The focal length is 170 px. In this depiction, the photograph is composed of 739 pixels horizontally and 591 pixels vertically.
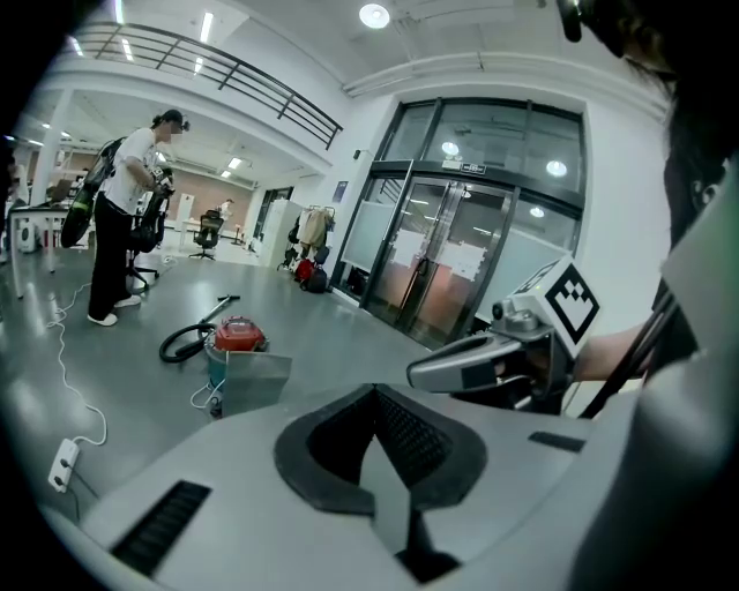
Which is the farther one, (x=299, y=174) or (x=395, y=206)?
(x=299, y=174)

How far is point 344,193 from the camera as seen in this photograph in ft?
10.06

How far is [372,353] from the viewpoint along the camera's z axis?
1.81 metres

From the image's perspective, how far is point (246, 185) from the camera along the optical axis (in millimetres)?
5513

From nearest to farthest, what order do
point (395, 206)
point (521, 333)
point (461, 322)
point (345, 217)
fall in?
point (521, 333) → point (461, 322) → point (395, 206) → point (345, 217)

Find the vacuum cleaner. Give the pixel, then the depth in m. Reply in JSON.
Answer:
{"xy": [238, 336], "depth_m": 0.646}

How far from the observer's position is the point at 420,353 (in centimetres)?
221.1

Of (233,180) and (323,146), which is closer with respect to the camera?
(323,146)

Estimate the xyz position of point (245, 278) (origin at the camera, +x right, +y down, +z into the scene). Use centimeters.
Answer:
(-202.4, -28.4, 238.7)

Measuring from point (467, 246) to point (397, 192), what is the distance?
1.61 meters

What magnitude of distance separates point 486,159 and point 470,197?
800 mm

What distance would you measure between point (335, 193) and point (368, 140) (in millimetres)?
1306

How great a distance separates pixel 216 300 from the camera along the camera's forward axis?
1511mm

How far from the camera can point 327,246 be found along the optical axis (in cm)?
293.5

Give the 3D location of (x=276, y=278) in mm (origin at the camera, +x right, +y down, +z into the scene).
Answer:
(-1811, -336, 3004)

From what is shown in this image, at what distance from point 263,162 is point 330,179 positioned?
230.0cm

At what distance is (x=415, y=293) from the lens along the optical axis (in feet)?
8.50

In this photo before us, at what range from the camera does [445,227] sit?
232.8 centimetres
